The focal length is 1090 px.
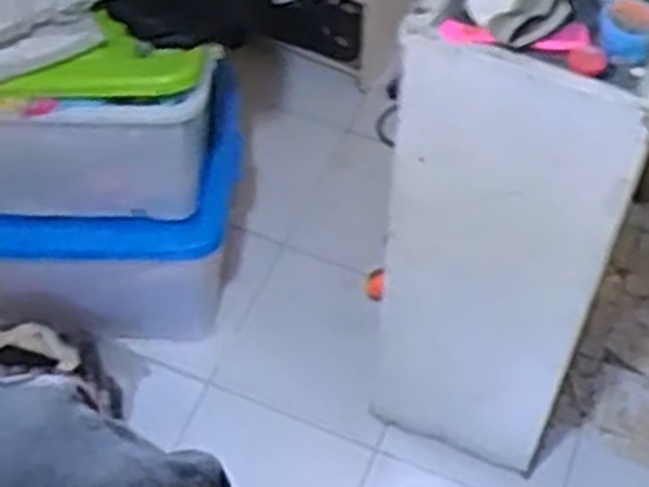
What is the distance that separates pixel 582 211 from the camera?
155.6cm

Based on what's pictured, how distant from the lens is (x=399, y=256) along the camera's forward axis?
1.89 metres

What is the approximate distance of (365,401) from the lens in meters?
2.28

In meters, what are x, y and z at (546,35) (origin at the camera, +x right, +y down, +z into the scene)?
(0.289, -0.270, 1.391)

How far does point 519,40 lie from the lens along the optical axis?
4.540 ft

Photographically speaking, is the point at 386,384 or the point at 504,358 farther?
the point at 386,384

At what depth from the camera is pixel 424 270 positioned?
6.083 feet

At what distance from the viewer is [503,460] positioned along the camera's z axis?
2162mm

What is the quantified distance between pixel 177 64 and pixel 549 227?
0.64 metres

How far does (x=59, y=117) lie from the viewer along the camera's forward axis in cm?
171.9

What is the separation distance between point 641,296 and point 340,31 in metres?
0.93

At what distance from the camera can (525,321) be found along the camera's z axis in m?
1.84

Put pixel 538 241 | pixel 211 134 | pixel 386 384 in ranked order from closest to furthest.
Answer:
pixel 538 241 → pixel 211 134 → pixel 386 384

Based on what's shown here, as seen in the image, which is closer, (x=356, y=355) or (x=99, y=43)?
(x=99, y=43)

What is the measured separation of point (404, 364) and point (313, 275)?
1.399 ft

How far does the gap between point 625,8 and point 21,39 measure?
86.9 centimetres

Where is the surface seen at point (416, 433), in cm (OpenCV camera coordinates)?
(18.7, 37.9, 221.8)

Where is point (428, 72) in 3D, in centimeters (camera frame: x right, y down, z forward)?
(13.8, -22.7, 142.7)

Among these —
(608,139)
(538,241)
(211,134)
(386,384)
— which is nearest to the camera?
(608,139)

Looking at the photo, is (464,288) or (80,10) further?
(464,288)

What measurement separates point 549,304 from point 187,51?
71.1 centimetres

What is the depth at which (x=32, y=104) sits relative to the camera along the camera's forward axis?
169.0cm

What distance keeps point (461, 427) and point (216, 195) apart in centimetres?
68.8
